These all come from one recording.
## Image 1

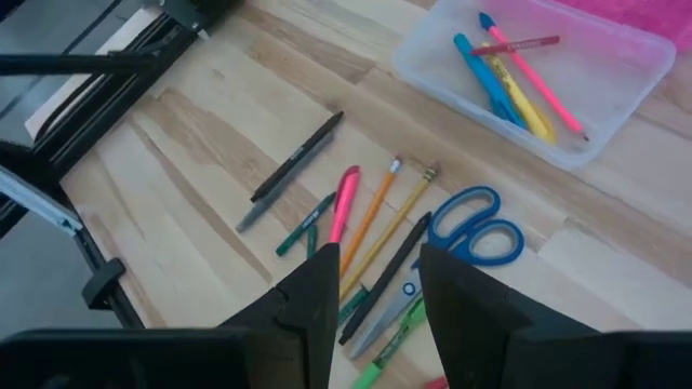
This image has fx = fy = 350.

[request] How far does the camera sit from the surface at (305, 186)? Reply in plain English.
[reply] I'd say 0.389 m.
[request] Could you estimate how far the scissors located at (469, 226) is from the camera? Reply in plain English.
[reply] The scissors located at (469, 226) sits about 0.314 m away.
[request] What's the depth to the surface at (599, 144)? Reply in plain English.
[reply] Its depth is about 0.285 m.
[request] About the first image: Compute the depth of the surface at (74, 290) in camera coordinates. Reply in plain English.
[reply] It's 0.436 m away.
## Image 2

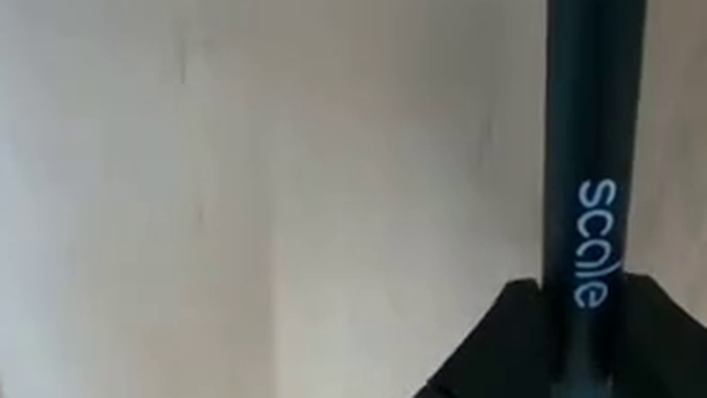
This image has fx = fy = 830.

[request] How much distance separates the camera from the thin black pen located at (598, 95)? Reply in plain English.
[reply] Somewhere near 0.078 m.
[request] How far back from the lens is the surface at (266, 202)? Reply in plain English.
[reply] Depth: 0.115 m.
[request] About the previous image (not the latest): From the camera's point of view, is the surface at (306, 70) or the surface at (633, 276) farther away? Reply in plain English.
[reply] That's the surface at (306, 70).
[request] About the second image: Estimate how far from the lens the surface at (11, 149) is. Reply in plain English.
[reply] Looks like 0.115 m.
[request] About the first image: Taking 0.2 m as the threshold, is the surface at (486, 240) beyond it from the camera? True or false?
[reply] True
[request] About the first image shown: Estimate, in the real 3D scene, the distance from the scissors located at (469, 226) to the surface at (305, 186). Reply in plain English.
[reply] Best guess: 0.177 m.
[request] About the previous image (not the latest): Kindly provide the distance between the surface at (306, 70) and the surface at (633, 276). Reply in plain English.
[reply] It's about 0.398 m.
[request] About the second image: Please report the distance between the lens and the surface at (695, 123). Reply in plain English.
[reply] It's about 0.099 m away.
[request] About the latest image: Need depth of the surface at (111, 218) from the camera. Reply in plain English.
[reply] It's about 0.121 m away.
